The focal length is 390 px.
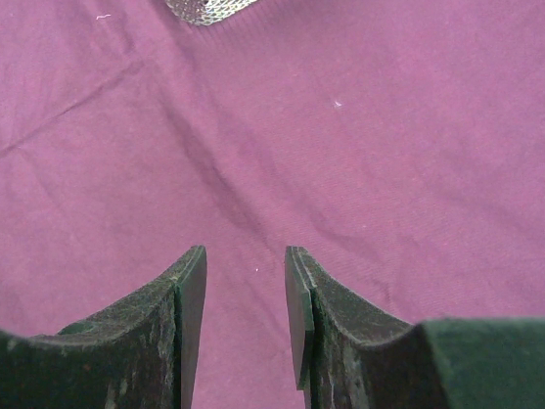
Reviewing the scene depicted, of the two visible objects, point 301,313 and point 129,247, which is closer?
point 301,313

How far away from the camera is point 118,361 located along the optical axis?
56 mm

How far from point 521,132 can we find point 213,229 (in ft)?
0.774

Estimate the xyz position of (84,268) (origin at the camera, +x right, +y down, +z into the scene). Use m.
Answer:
(-0.133, 0.046, 0.269)

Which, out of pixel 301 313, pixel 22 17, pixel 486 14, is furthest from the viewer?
pixel 486 14

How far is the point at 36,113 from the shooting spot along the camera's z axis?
264 millimetres

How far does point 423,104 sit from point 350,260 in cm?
12.5

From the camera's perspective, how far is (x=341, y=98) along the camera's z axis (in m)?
0.277

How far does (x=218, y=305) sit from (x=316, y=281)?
18.6cm

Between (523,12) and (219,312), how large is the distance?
1.022 ft

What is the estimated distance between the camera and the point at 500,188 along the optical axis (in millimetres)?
285

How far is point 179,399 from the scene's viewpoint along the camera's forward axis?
9.7 centimetres

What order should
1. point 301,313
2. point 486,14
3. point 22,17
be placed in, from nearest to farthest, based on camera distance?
1. point 301,313
2. point 22,17
3. point 486,14

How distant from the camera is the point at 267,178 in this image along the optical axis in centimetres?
27.4

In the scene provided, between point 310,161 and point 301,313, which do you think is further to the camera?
point 310,161

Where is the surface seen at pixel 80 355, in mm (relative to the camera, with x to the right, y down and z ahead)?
(-23, 18, 45)

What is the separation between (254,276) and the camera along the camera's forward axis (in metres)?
0.276

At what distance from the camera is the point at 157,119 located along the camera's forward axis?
0.269 metres

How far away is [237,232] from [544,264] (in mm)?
229

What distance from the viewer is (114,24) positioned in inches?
10.45

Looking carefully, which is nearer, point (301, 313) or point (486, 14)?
point (301, 313)

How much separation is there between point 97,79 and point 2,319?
18.3 centimetres

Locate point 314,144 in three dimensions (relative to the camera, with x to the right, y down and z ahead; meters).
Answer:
(0.030, -0.043, 0.276)
